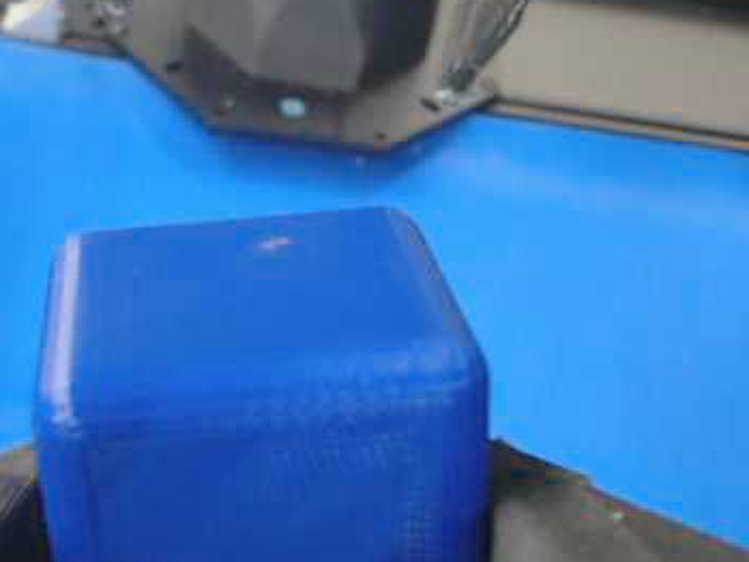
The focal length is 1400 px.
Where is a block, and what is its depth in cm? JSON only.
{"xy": [260, 457], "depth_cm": 11.4}
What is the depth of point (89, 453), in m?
0.11
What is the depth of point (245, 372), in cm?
11.2
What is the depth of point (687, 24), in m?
0.75
